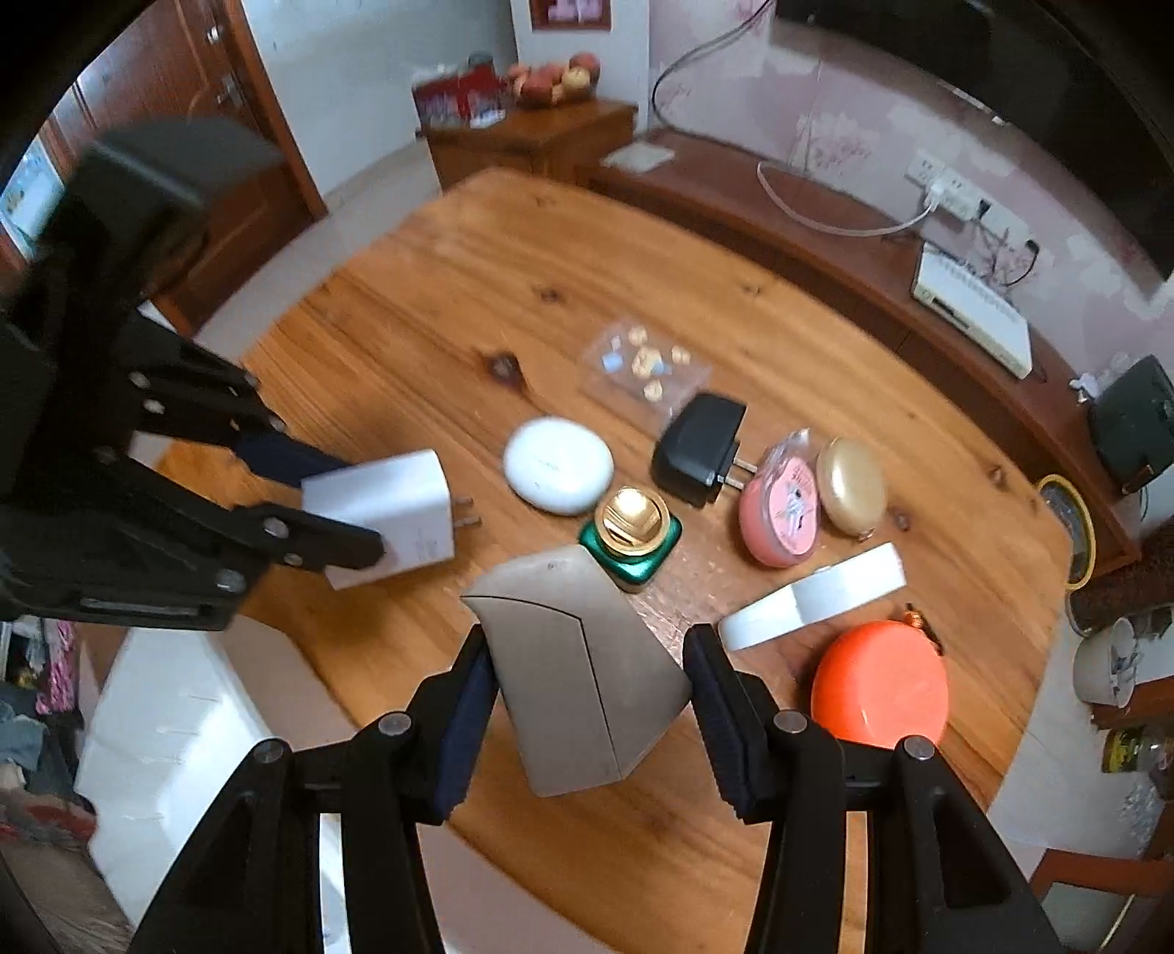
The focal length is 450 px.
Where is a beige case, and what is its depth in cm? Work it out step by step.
Pixel: (593, 687)
Opposite edges: (503, 693), (655, 637)
Apparent size = sqrt((655 - 503)**2 + (693 - 637)**2) = 162 px
Real size ~ 3.9 cm
Distance = focal length * real size / apparent size = 450 * 3.9 / 162 = 10.8 cm
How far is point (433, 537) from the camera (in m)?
0.17
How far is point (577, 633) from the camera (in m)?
0.10
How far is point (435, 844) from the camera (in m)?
0.15
